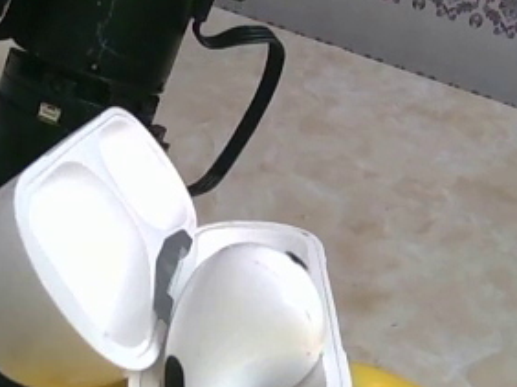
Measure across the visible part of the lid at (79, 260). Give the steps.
True size ~ 2.1 cm
Opposite edges: (15, 178), (155, 358)
Size in pixels = sqrt((155 - 15)**2 + (358 - 178)**2) = 228 px
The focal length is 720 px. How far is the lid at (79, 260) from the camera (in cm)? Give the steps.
Distance = focal length * true size / size in pixels = 720 * 2.1 / 228 = 6.6 cm
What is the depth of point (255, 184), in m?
0.492
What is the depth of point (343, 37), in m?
0.792
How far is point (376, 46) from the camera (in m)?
0.777
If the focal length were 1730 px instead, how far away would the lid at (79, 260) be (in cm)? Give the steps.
Distance = focal length * true size / size in pixels = 1730 * 2.1 / 228 = 15.9 cm
